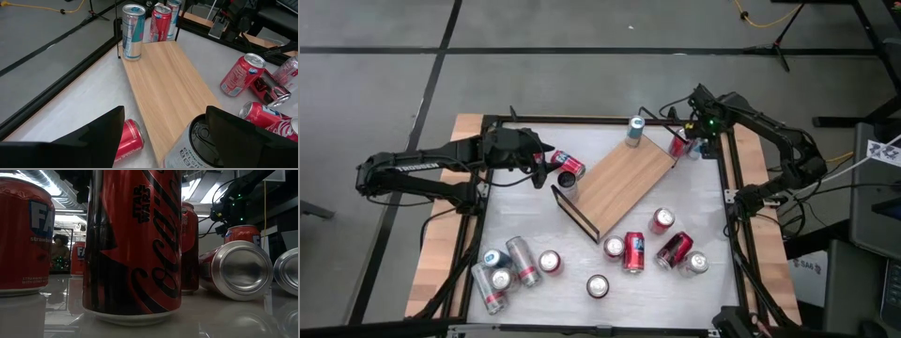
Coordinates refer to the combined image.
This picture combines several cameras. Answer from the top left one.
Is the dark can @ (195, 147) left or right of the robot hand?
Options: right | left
right
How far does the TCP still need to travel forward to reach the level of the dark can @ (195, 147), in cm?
1.6 centimetres
